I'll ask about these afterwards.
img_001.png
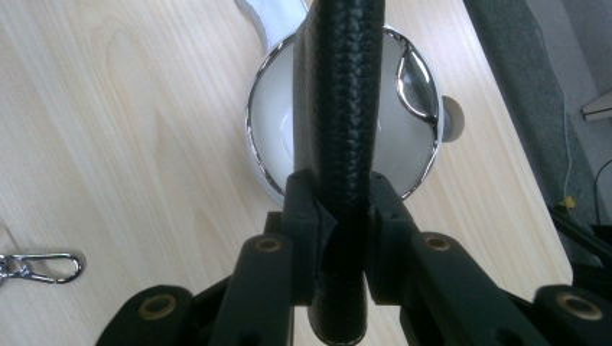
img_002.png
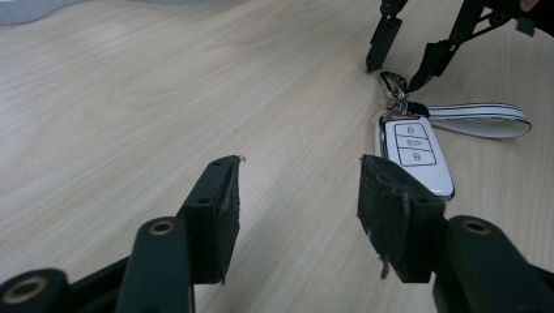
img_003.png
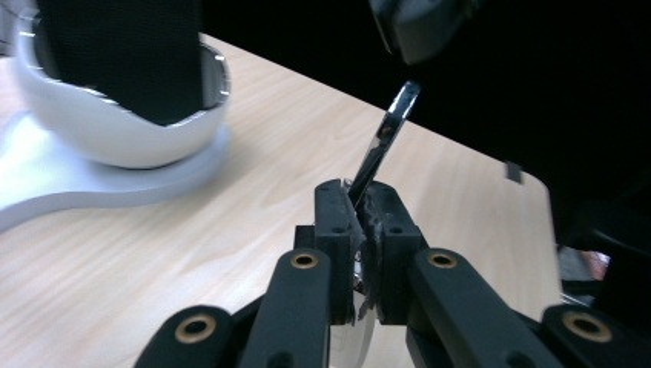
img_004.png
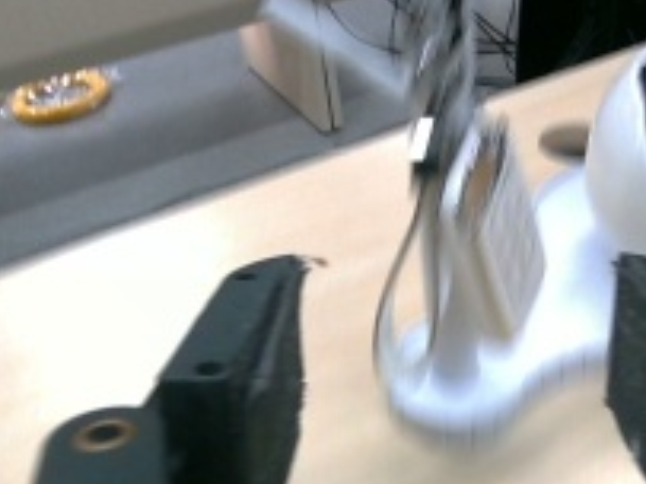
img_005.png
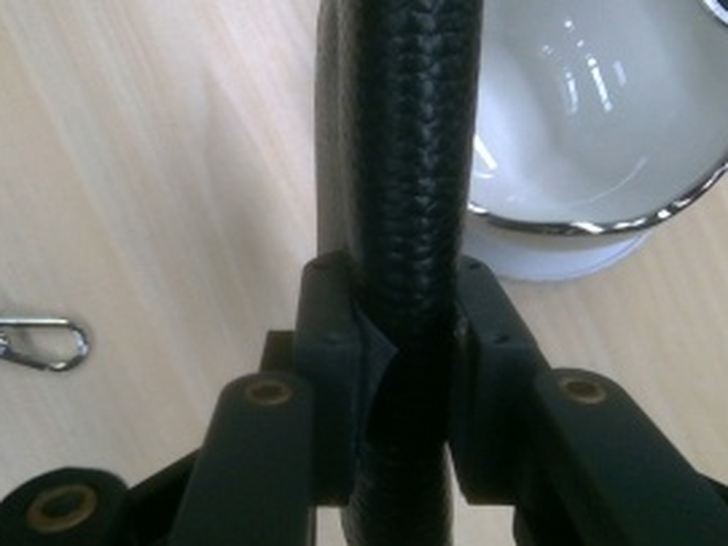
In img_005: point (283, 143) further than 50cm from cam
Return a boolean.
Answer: false
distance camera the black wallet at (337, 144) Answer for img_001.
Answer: It's 8.1cm away.
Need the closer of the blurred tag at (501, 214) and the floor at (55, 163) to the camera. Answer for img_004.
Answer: The blurred tag is closest.
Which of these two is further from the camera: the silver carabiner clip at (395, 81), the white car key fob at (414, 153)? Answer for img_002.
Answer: Probably the silver carabiner clip.
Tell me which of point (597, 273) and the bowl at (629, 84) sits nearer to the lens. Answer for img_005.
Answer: The bowl at (629, 84) sits closer.
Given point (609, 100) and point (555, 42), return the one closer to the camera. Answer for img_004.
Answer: Pretty sure it's point (609, 100).
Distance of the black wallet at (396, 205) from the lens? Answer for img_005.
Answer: Its depth is about 8.2cm.
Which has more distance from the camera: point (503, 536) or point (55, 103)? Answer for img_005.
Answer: I'd go with point (503, 536).
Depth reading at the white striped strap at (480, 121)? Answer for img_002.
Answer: Its depth is about 21.5cm.
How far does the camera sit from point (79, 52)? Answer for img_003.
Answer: Its depth is about 20.8cm.
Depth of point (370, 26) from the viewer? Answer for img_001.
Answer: Looks like 7.4cm.
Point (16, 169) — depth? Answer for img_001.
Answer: The depth is 22.4cm.
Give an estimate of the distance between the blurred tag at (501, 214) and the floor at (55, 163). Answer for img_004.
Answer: My estimate is 168.0cm.
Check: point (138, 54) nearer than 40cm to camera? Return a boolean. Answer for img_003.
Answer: true
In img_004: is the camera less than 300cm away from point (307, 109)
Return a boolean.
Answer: true
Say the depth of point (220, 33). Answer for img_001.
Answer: Depth: 26.9cm.
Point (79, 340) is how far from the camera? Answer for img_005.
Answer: Estimated at 23.8cm.
